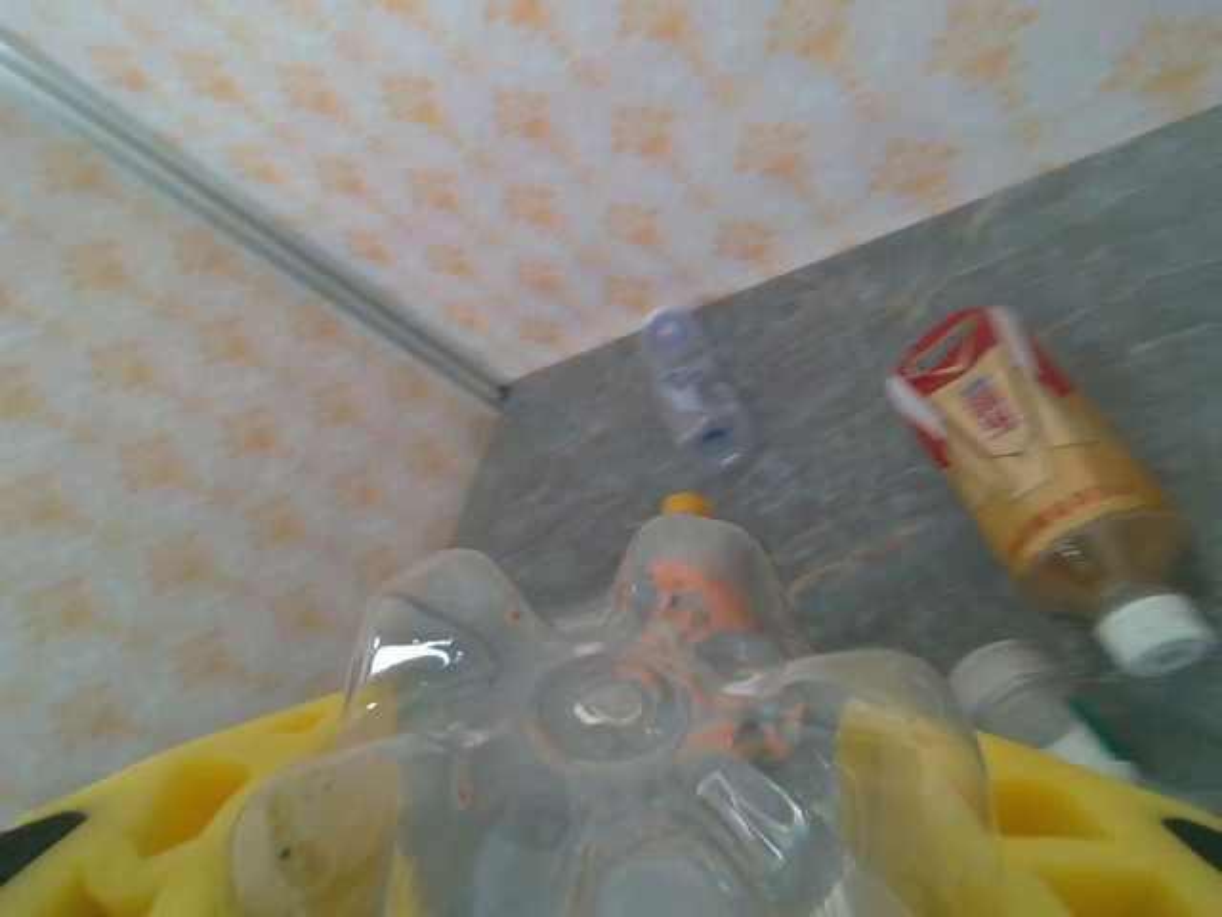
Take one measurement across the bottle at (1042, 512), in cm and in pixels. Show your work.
True size: about 6.5 cm
Opposite edges: (994, 553), (1123, 447)
Size in the image = sqrt((1123 - 994)^2 + (553 - 447)^2) = 167 px
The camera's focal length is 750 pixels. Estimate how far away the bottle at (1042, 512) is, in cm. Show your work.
Distance from the camera = focal length * true size / size in the image = 750 * 6.5 / 167 = 29.2 cm
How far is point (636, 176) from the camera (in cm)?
57.6
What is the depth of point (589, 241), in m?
0.66
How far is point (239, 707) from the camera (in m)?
0.71
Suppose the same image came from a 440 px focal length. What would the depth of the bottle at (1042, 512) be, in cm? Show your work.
Distance from the camera = focal length * true size / size in the image = 440 * 6.5 / 167 = 17.1 cm
